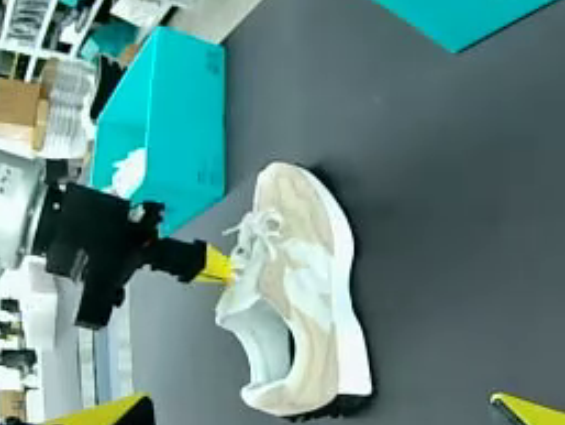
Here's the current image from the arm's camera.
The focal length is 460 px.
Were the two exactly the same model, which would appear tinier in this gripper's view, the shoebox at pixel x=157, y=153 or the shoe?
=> The shoebox
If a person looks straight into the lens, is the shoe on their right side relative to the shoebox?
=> No
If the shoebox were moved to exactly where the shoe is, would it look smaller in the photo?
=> No
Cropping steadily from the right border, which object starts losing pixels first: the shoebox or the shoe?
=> The shoe
